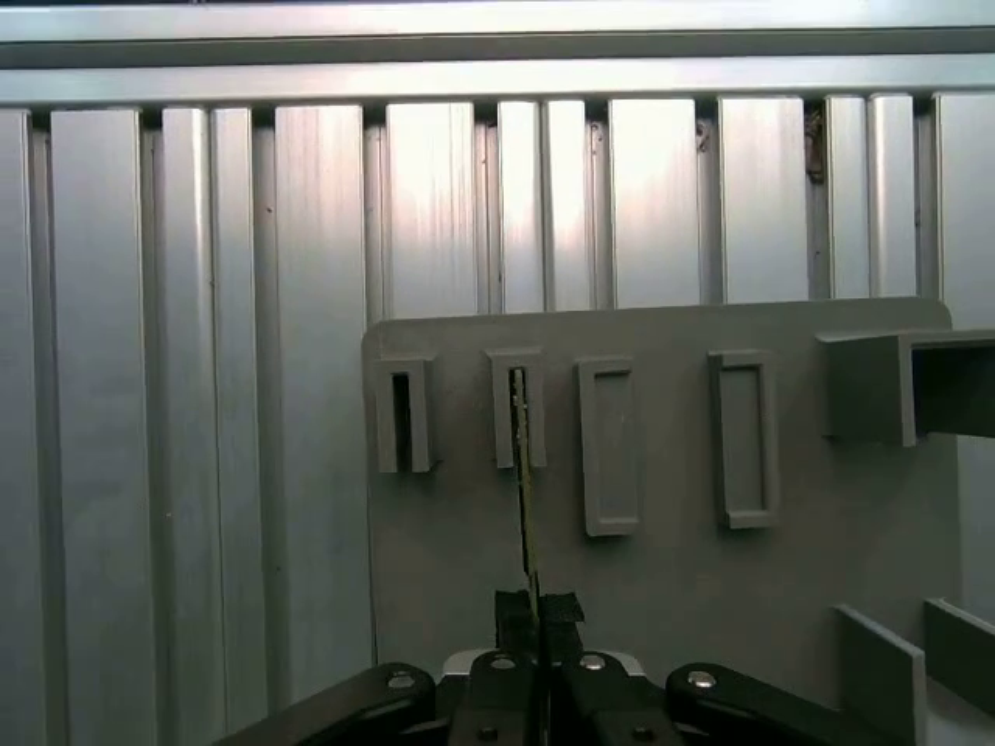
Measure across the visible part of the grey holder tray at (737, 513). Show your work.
Physical size ≈ 20.6 cm
Edges: (370, 520), (958, 520)
Apparent size = 958 − 370 = 588 px
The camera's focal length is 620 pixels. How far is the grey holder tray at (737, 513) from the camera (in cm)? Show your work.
Distance from the camera = focal length × physical size ÷ apparent size = 620 × 20.6 ÷ 588 = 21.7 cm
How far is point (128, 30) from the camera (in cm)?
21.5
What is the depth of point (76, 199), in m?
0.217
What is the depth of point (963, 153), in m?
0.221
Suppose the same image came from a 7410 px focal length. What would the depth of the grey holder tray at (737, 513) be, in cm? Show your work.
Distance from the camera = focal length × physical size ÷ apparent size = 7410 × 20.6 ÷ 588 = 259.6 cm
